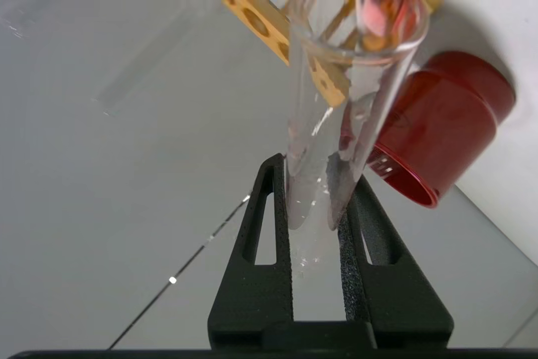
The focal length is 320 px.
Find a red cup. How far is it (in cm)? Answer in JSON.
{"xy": [454, 103], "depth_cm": 20.5}
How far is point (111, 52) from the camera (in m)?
0.394
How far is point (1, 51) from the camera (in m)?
0.383
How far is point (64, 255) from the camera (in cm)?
41.6
